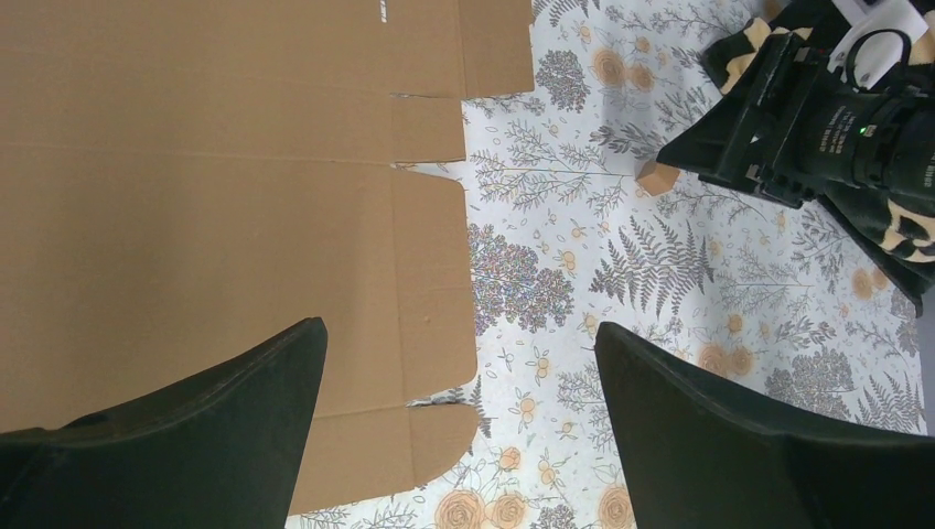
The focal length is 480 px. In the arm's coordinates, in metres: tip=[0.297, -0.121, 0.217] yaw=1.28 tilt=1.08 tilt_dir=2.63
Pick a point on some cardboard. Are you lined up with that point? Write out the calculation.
Cardboard: at (212, 215)
Where the gripper would land if it went straight down: (352, 338)
Gap right in the image ≈ -0.096 m
Gap up in the image ≈ 0.080 m
Image right, in the arm's axes = (cos(yaw), sin(yaw)) = (cos(1.28), sin(1.28)) = (0.287, 0.958)
Image up, in the arm's axes = (-sin(yaw), cos(yaw)) = (-0.958, 0.287)
Move = gap right × image right + gap up × image up = -0.096 × (0.287, 0.958) + 0.080 × (-0.958, 0.287) = (-0.104, -0.069) m
Target = tip + move = (0.297, -0.121) + (-0.104, -0.069) = (0.193, -0.190) m
Distance to move = √((-0.104)² + (-0.069)²) = 0.125 m
Lined up (within 0.02 m)? 0.125 ≥ 0.02, so no
